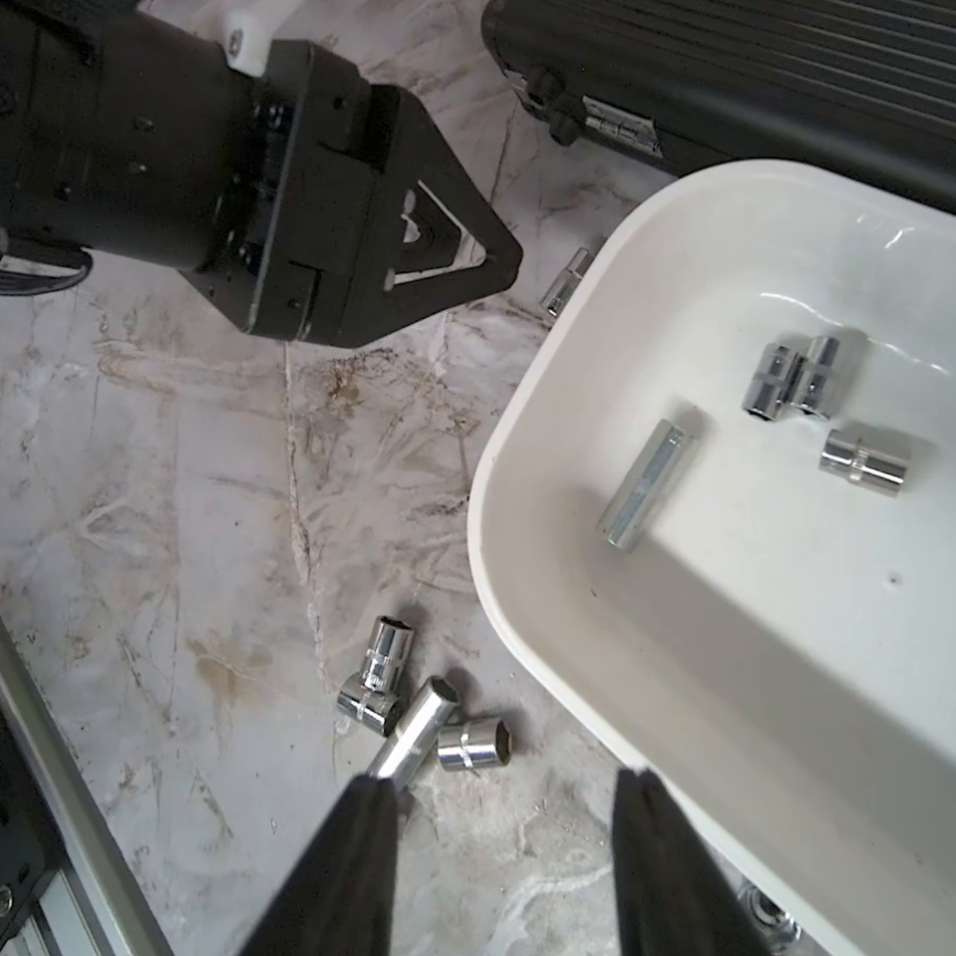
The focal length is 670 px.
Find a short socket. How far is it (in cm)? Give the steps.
Pixel: (477, 746)
Opposite edges: (437, 749), (509, 740)
Size in the image = √((509 - 437)² + (749 - 740)²) = 73 px
Physical size ≈ 2.9 cm
Distance = focal length × physical size / size in the image = 670 × 2.9 / 73 = 26.6 cm
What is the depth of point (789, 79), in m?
0.21
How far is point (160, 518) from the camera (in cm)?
37.4
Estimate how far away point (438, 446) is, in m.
0.31
